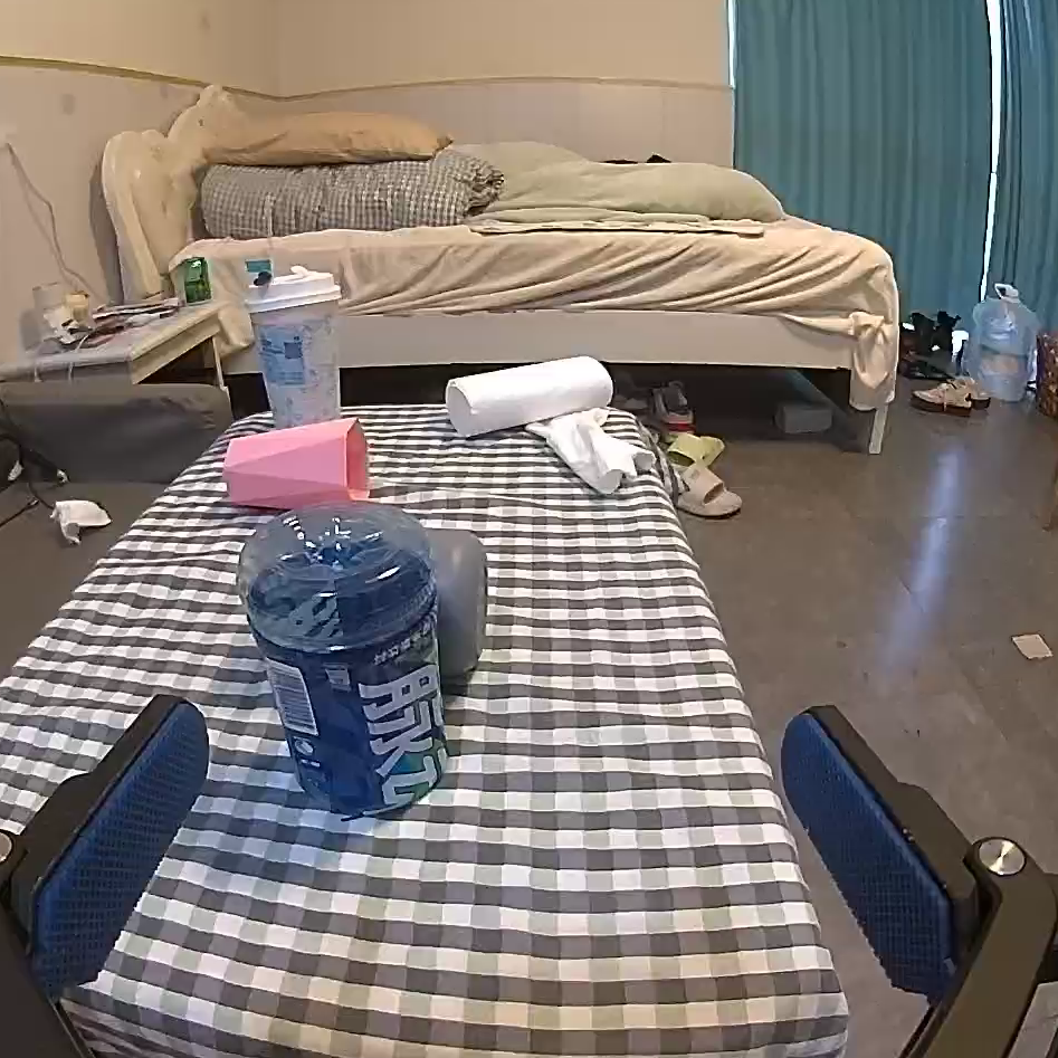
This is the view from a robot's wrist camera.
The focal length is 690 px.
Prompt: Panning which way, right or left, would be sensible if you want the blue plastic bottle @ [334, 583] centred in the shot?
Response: Left.

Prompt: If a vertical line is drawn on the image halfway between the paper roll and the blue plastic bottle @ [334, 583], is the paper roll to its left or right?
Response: Right.

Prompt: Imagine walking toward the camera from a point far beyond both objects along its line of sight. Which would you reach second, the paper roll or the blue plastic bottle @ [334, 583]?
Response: The blue plastic bottle.

